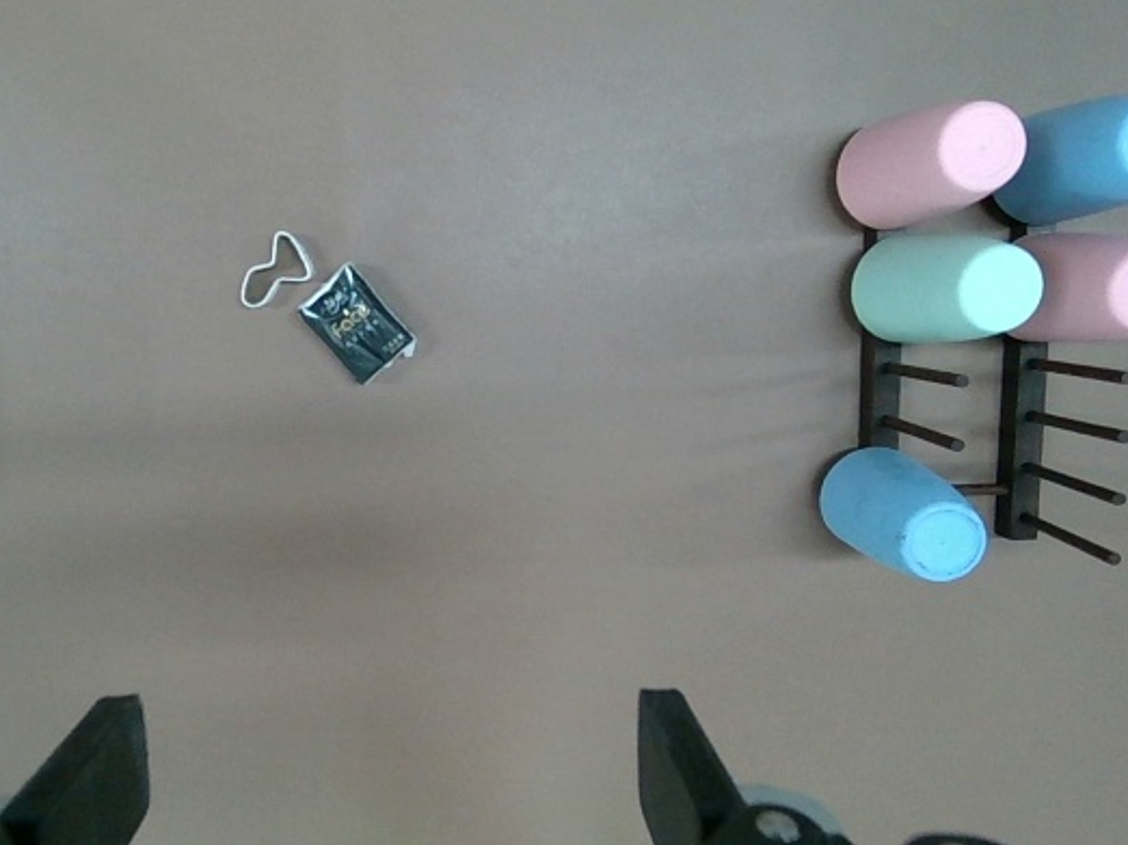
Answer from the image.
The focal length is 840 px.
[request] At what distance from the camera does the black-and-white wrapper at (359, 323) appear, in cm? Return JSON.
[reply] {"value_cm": 61.0}
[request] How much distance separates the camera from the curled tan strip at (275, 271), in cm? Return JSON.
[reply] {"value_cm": 63.0}
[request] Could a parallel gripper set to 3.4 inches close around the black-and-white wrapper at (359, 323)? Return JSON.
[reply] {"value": true}
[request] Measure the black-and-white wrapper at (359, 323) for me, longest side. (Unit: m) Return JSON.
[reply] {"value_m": 0.073}
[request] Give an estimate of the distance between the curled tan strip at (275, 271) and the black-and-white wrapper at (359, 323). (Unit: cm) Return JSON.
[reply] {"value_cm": 8.0}
